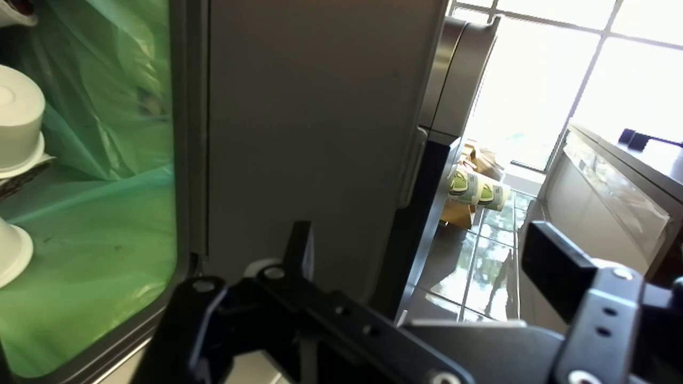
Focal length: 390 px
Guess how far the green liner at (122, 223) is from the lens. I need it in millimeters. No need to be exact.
Approximately 239 millimetres
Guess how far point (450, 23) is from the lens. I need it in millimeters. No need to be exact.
Approximately 421 millimetres
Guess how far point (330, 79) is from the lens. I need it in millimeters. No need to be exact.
Approximately 184 millimetres
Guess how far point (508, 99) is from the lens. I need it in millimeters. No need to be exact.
Approximately 3409 millimetres
